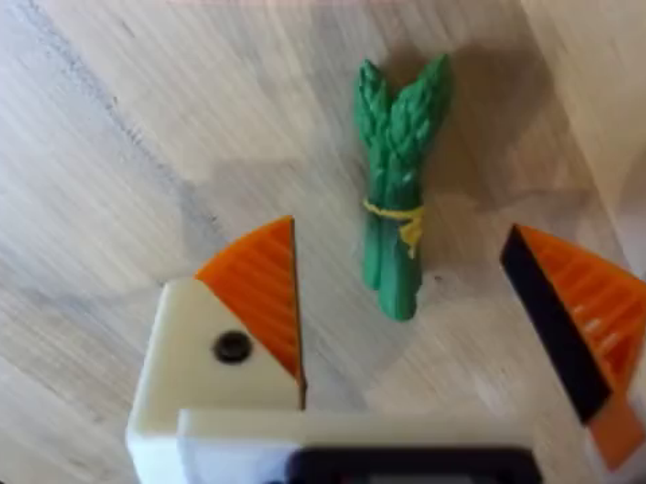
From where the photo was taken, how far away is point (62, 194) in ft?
0.645

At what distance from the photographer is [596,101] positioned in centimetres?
19.9

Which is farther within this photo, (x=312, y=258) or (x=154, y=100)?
(x=312, y=258)

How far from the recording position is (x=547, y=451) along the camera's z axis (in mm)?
287

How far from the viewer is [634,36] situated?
0.186 meters

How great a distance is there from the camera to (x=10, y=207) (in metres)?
0.197

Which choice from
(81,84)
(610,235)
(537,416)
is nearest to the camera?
(81,84)

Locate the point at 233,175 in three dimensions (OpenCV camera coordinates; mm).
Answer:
(-37, -28, 201)

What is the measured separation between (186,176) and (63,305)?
87 mm

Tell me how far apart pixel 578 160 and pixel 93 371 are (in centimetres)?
23.8

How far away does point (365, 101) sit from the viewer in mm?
171

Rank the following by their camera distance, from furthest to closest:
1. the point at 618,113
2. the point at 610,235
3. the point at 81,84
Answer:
the point at 610,235 → the point at 618,113 → the point at 81,84

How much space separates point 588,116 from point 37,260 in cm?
23.7

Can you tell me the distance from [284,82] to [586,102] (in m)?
0.116

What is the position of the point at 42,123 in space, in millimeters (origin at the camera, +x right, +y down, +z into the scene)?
(-110, -47, 185)

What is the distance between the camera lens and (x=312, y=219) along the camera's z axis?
0.698 feet

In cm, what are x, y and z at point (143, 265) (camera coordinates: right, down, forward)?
(-8.1, 1.1, 21.4)

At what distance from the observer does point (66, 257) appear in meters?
0.208

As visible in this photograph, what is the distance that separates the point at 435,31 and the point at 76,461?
27.6 cm

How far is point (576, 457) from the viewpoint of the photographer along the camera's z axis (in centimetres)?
29.2

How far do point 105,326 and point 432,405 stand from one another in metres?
0.172

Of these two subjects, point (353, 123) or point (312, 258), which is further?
point (312, 258)

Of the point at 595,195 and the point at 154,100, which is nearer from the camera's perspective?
the point at 154,100
